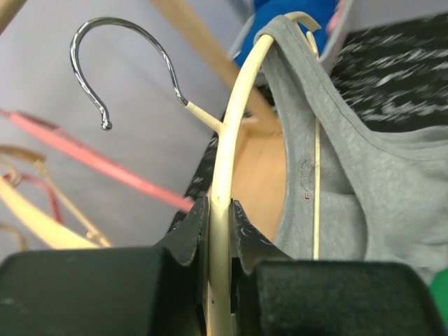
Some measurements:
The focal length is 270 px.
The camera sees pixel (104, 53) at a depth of 61 centimetres.
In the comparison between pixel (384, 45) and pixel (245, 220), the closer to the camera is pixel (245, 220).
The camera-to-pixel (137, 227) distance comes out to 74 centimetres.
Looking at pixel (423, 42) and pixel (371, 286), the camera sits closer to pixel (371, 286).
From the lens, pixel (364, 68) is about 66 centimetres away.
